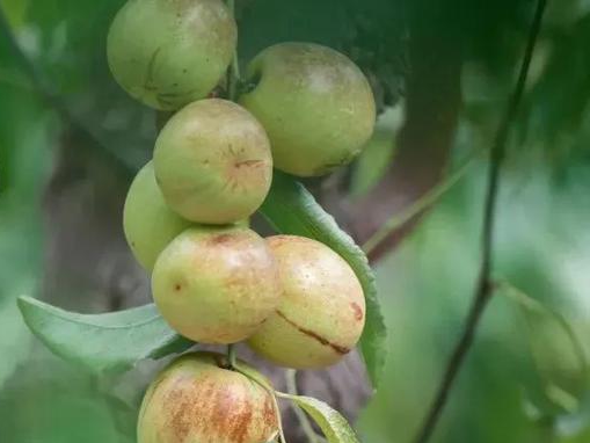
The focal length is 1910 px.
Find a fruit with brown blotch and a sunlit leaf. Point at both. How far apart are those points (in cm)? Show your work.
Fruit with brown blotch: at (203, 426), depth ≈ 38.8 cm
Sunlit leaf: at (326, 231), depth ≈ 41.8 cm
Gap across the image ≈ 5.0 cm
Depth gap = 41.8 - 38.8 = 3.0 cm
Total distance = √(gap across the image² + depth gap²) = √(5.0² + 3.0²) = 5.8 cm
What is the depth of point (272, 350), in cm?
40.0
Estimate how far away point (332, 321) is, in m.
0.394
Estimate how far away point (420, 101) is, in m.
0.556
